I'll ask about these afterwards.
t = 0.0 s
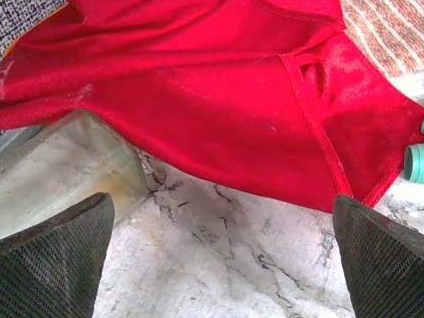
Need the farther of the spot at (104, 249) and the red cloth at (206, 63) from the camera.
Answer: red cloth at (206, 63)
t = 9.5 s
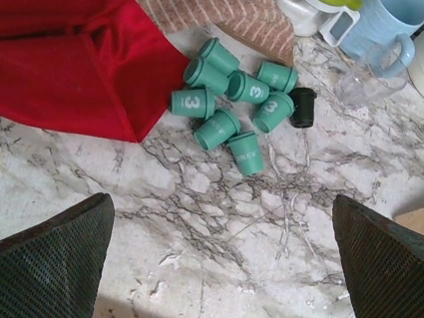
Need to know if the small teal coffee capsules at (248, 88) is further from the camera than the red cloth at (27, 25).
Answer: yes
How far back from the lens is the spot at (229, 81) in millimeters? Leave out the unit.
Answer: 436
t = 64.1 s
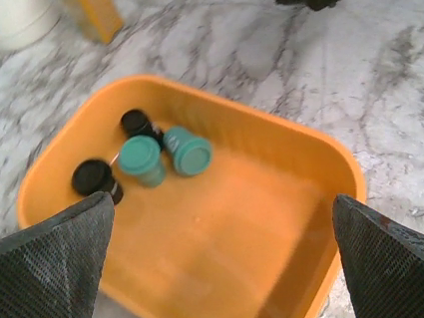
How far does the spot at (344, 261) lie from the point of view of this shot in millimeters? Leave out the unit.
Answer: 135
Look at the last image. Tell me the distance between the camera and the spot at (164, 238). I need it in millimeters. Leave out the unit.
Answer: 329
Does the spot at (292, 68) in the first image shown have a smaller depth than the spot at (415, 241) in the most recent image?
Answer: no
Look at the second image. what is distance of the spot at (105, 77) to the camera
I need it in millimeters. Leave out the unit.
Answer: 351
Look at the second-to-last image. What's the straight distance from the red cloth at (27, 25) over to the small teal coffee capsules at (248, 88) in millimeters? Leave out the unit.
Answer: 223
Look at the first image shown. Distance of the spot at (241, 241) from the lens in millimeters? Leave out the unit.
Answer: 231
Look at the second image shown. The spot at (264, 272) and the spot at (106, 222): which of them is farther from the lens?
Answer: spot at (264, 272)
